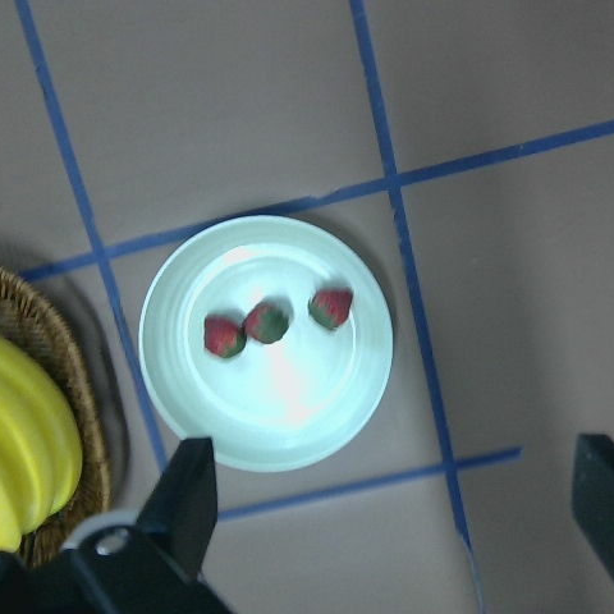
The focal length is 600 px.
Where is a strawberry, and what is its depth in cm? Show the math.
Pixel: (330, 303)
Edges: (308, 308), (349, 308)
Span in pixels = 349 - 308 = 41 px
Actual span ~ 3.1 cm
Distance = focal length * actual span / span in pixels = 600 * 3.1 / 41 = 45.4 cm
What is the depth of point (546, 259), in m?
0.469
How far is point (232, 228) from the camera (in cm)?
45.0
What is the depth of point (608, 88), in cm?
44.0
